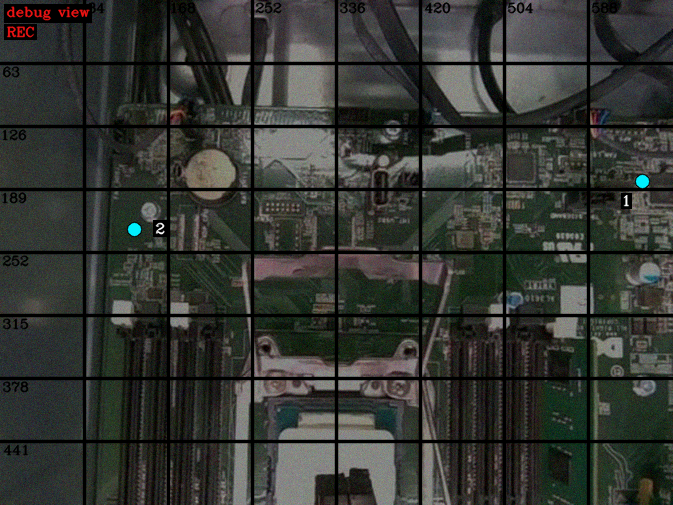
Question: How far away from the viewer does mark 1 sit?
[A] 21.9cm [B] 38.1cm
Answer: [A]

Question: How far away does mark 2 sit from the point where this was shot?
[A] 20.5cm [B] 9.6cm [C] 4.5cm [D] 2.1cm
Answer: [A]

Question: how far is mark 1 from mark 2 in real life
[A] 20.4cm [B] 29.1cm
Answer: [A]

